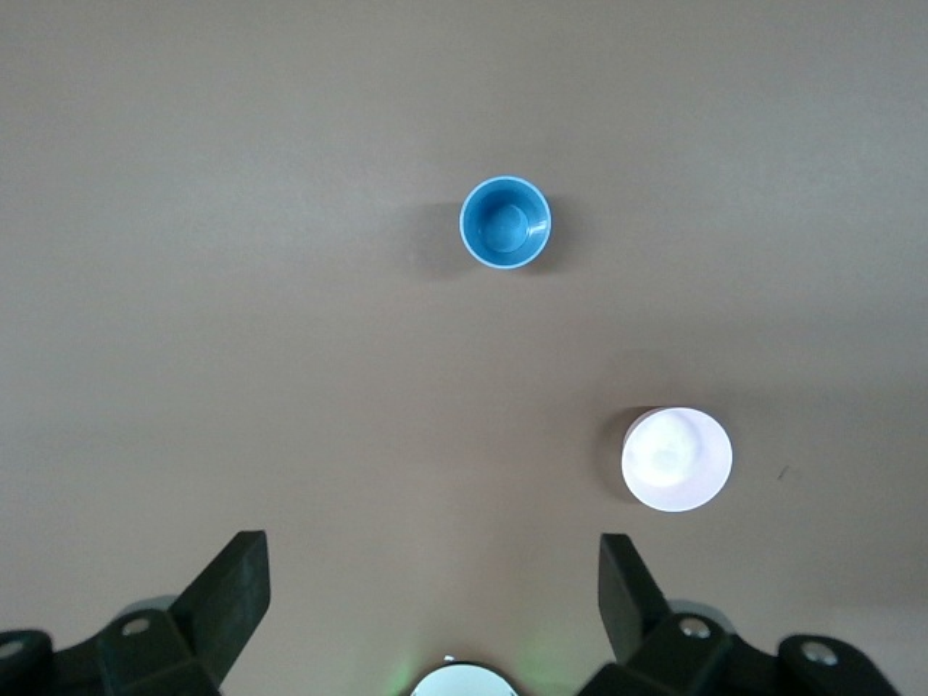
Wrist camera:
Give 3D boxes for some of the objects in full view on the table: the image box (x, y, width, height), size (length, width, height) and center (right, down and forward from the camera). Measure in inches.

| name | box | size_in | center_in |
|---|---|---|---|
| blue cup | [460, 175, 92, 95] | [3.4, 3.4, 3.0] | [1.7, -5.0, 22.9] |
| white round object | [622, 407, 110, 105] | [4.5, 4.5, 1.2] | [9.4, 4.8, 24.9] |

